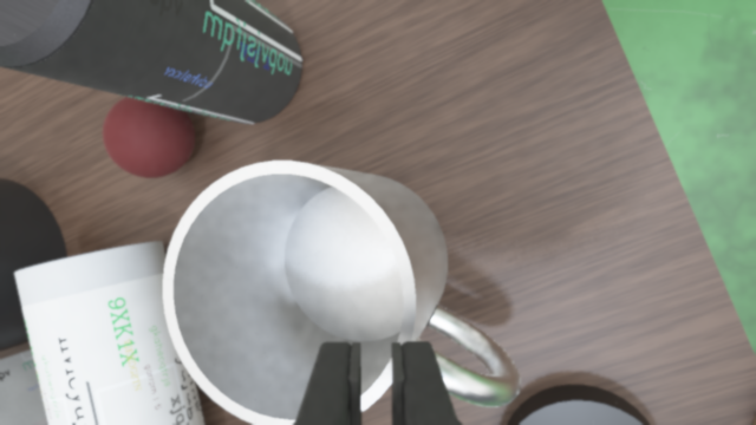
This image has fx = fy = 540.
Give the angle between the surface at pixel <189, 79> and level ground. 90°
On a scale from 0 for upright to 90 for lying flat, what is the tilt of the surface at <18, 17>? 90°
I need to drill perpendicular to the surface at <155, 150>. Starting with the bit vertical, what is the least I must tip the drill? 49°
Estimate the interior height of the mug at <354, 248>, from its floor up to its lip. 8 centimetres
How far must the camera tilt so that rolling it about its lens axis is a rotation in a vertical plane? 75°
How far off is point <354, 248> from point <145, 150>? 10 centimetres
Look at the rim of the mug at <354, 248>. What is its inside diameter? 8 centimetres
